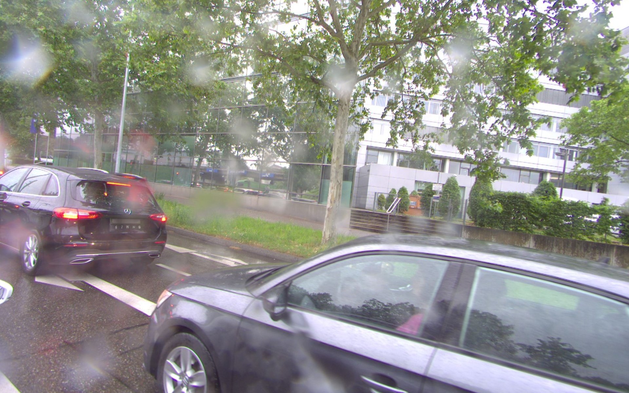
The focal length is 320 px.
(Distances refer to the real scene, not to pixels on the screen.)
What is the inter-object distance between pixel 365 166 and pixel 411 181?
235 inches

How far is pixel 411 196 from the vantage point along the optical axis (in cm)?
3288

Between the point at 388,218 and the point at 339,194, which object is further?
the point at 388,218

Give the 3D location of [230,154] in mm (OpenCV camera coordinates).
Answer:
(-10431, -5927, 39312)

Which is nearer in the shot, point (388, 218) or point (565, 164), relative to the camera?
point (388, 218)

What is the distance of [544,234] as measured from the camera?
14.9 metres

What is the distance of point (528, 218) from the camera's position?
14939mm

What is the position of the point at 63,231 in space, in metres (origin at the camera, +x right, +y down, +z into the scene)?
(-3.42, 0.34, 4.37)

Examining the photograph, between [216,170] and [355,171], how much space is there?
1235 cm

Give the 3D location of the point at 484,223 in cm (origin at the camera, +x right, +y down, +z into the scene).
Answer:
(832, 88, 1597)

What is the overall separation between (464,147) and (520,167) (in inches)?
1760

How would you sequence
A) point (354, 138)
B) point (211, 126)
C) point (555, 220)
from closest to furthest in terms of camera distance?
point (354, 138) → point (555, 220) → point (211, 126)

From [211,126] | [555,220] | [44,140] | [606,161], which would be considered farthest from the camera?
[44,140]

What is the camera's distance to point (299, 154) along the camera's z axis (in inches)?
1153

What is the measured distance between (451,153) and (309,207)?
31016mm

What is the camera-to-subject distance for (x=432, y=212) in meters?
23.0

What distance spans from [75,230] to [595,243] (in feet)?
57.9

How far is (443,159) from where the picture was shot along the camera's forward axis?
46.0 meters

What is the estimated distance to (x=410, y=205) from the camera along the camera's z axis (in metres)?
32.8

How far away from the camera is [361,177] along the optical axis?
41.7 meters

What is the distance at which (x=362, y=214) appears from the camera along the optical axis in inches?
796

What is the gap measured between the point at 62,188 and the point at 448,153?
1810 inches
